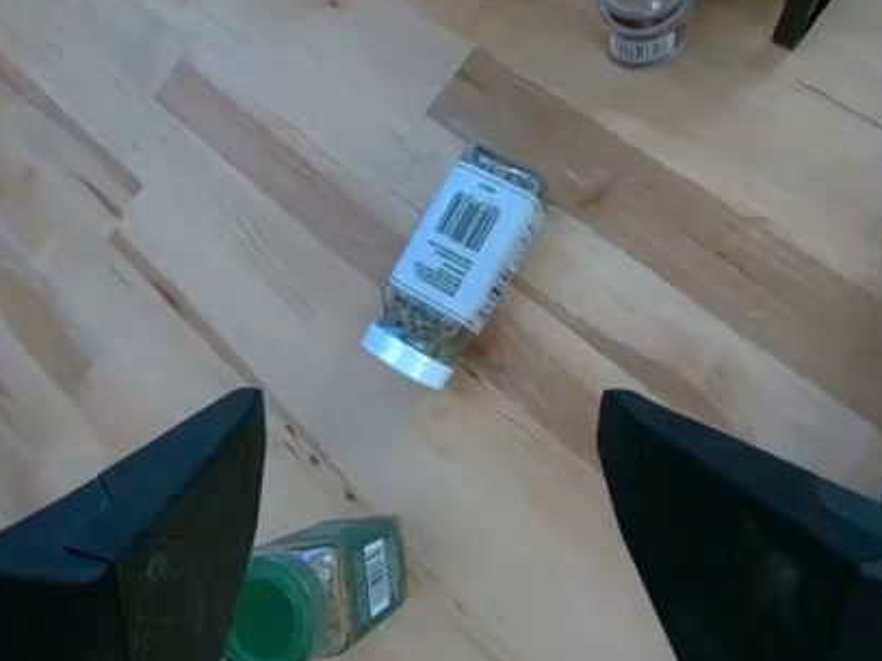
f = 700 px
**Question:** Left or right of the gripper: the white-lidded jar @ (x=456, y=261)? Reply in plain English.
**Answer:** Right, that's it.

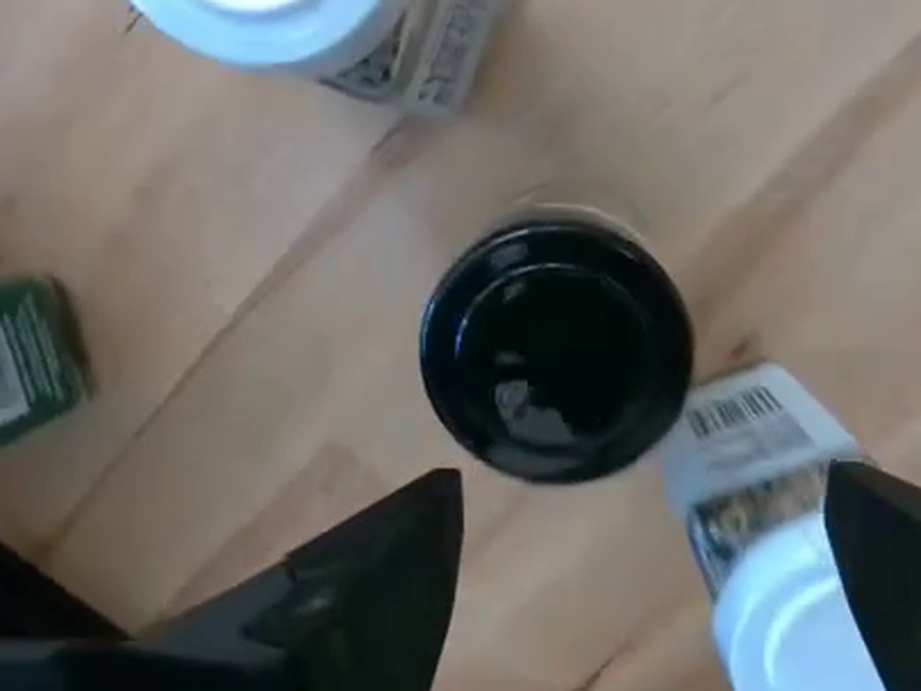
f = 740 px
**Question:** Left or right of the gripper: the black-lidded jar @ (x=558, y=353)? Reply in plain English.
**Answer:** Left, that's it.

